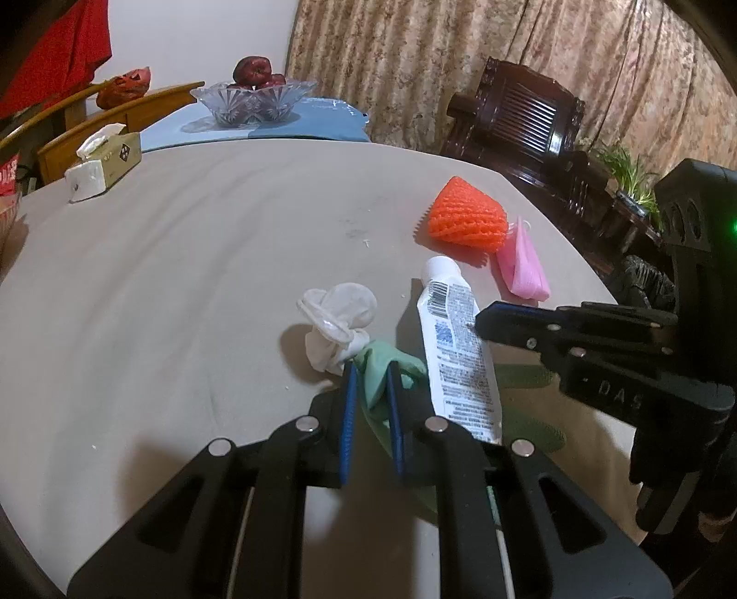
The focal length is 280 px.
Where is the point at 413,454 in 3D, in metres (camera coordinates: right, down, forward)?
(0.012, 0.042, 0.070)

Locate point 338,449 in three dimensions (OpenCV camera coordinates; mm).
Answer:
(-9, 42, 73)

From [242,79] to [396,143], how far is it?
5.989 feet

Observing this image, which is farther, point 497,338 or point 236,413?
point 497,338

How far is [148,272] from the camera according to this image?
161mm

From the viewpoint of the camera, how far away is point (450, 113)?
3.448ft

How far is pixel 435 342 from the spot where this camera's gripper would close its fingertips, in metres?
0.037

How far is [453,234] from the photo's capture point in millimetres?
227

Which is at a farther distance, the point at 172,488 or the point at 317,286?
the point at 317,286

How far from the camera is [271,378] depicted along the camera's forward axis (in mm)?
134

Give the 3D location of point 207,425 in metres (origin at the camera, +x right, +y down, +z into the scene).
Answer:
(-0.077, 0.058, 0.109)

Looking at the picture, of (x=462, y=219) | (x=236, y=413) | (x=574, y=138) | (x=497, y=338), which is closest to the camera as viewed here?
(x=236, y=413)

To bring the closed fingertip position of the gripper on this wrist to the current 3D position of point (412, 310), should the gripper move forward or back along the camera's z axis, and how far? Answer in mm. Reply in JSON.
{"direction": "forward", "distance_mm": 55}

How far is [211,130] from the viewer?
0.411m

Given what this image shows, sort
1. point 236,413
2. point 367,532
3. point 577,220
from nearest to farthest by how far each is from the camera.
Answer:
point 367,532 → point 236,413 → point 577,220

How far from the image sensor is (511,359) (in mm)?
168

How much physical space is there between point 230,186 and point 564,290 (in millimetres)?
371

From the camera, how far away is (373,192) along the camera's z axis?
29.4 centimetres

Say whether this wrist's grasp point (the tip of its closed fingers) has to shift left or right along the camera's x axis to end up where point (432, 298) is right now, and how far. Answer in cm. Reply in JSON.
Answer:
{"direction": "right", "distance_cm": 3.6}

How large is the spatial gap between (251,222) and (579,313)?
0.819 ft

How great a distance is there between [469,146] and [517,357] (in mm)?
1310

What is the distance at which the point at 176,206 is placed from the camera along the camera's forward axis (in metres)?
0.221

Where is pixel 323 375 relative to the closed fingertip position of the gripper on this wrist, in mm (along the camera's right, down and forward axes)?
(-24, 3, 11)

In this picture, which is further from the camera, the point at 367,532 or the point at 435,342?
the point at 435,342

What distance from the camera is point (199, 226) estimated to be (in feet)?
0.674

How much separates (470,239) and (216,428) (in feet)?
0.736

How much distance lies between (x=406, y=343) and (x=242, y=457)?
0.117 m
